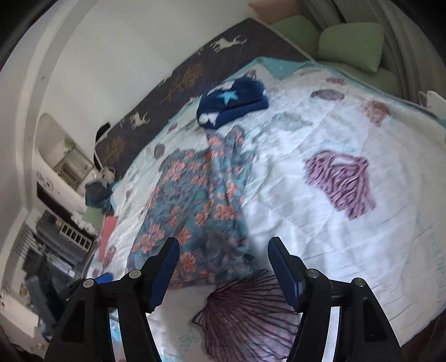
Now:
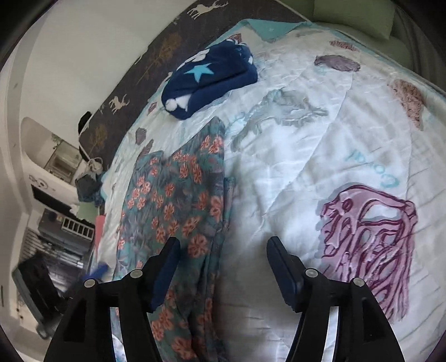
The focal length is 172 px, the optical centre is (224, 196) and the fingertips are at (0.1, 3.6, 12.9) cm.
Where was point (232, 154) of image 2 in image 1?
[252, 145]
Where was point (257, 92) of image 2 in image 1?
[268, 114]
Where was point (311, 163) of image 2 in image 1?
[300, 145]
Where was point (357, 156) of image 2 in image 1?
[328, 141]
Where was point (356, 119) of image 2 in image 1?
[330, 125]
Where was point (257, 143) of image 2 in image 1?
[268, 138]
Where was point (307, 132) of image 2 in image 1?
[298, 133]
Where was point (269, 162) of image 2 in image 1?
[275, 145]
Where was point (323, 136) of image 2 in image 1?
[308, 135]
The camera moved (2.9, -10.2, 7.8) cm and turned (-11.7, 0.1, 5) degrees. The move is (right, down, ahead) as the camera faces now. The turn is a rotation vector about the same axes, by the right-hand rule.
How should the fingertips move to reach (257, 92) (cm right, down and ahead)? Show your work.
In image 1: (268, 114)
Lens distortion: large, but it has little effect on this depth
Corrected for the turn = (268, 114) rotated by (11.7, -0.1, -5) degrees = (264, 61)
Disparity in y = 61 - 92 = -31 px
Pixels from centre = 61 - 196 = -135 px
Depth = (focal length * move down - pixels from centre * move ahead) / disparity = (172 * (-10.2) - (-135) * 7.8) / (-31) = (-1754.4 - (-1053)) / (-31) = -701.4 / (-31) = 22.6 cm
Right of the camera ~ 5.1 cm
Down from the camera ~ -15.9 cm
From the fingertips = (right, down, depth) - fingertips = (5.1, -15.9, 22.6) - (0.1, 3.6, 12.9) = (5.0, -19.5, 9.7) cm
Would the fingertips close on that exact spot? no
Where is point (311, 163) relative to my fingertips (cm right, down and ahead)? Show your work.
In image 1: (300, 145)
Lens distortion: too large to triangulate
Depth ~ 13.3 cm
Right of the camera ~ 7.6 cm
Down from the camera ~ -2.8 cm
From the fingertips = (right, down, depth) - fingertips = (7.6, -2.8, 13.3) - (0.1, 3.6, 12.9) = (7.5, -6.4, 0.4) cm
Would the fingertips close on that exact spot? no
